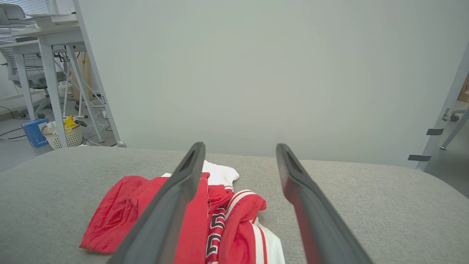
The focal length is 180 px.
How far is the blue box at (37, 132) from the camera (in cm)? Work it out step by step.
Physical span ≈ 21.3 cm
Edges: (34, 120), (41, 146)
Apparent span = √((41 - 34)² + (146 - 120)²) = 27 px
Depth = focal length × physical span / apparent span = 180 × 21.3 / 27 = 142.0 cm
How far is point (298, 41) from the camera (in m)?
0.50
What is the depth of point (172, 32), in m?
0.57
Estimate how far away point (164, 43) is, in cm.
59.1
